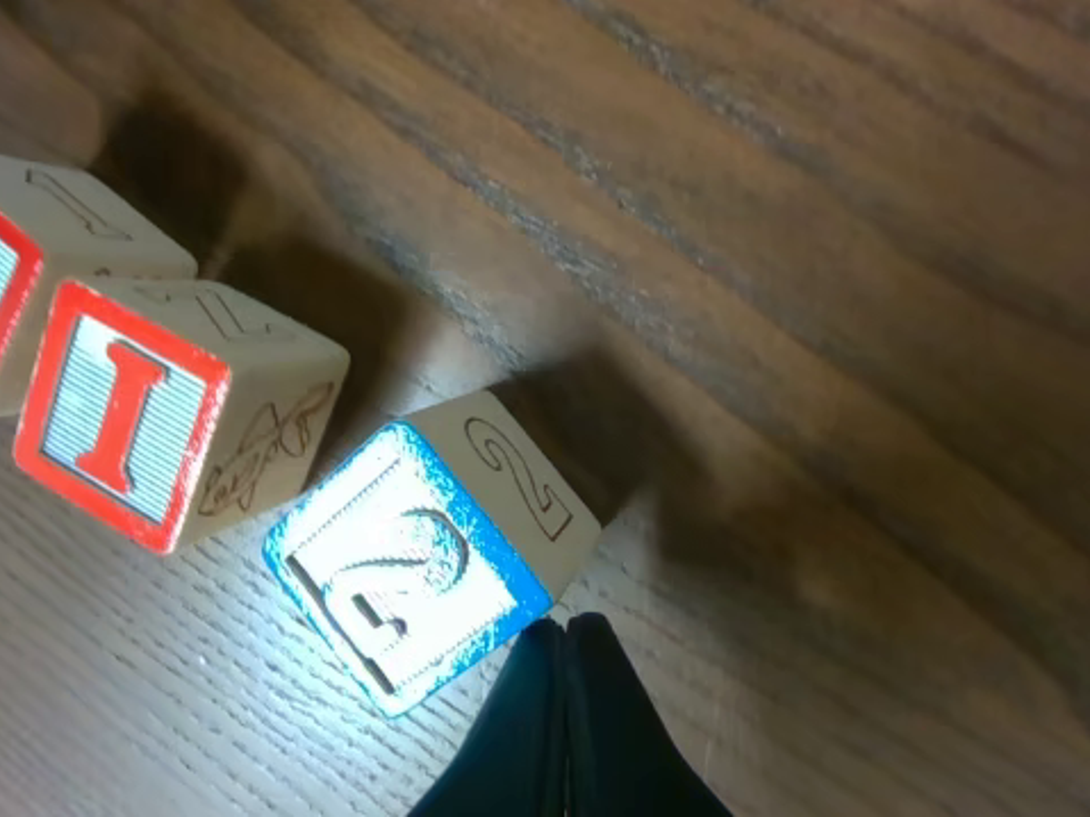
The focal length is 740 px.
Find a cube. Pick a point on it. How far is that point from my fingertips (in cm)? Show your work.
Where the fingertips would meet: at (553, 674), depth ≈ 9.5 cm
Cube: at (185, 381), depth ≈ 9.6 cm
Ahead = object depth − fingertip depth = 9.6 − 9.5 = 0.1 cm
Right of the fingertips ≈ -4.8 cm
Down from the fingertips ≈ -3.8 cm
Straight-line distance = √(ahead² + right² + down²) = √(0.1² + (-4.8)² + (-3.8)²) = 6.1 cm
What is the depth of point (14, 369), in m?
0.106
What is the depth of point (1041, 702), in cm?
10.3
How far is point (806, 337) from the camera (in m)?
0.105
